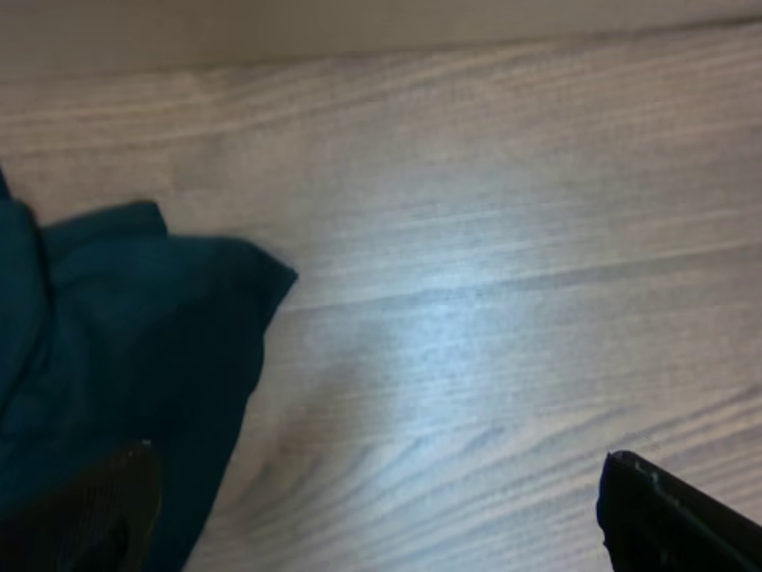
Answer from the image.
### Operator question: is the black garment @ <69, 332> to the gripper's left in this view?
Yes

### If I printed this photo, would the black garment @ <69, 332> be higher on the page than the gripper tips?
Yes.

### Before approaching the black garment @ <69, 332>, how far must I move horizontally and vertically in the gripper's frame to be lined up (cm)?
The alignment correction needed for the black garment @ <69, 332> in the gripper frame is 18 cm to the left and 8 cm down.

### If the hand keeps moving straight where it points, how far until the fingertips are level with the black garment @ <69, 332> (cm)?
Along where the gripper points, the separation between its tips and the black garment @ <69, 332> is 18 cm.

